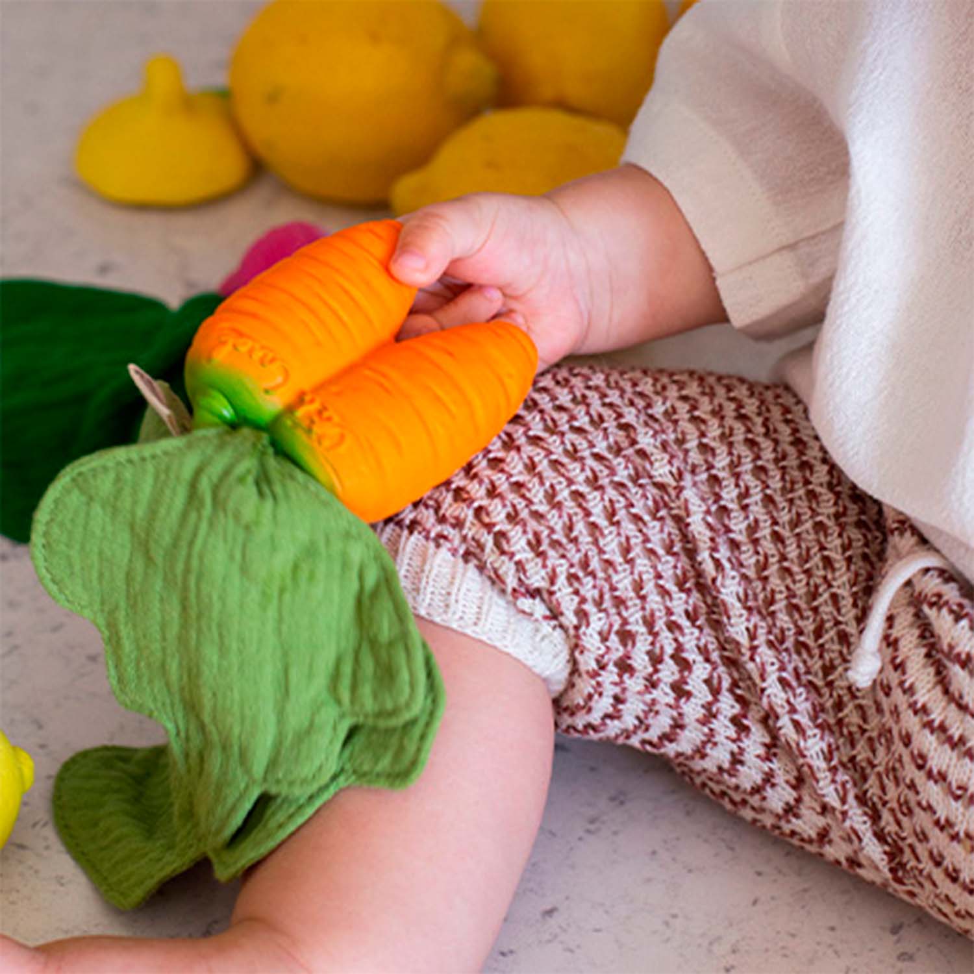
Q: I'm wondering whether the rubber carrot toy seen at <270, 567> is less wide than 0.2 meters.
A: Yes
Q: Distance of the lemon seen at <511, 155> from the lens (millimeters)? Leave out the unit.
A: 759
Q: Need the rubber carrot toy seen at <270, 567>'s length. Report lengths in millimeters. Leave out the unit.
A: 173
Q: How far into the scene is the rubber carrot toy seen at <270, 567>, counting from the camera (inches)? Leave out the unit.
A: 19.8
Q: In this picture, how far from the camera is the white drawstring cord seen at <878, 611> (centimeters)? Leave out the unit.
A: 54.9
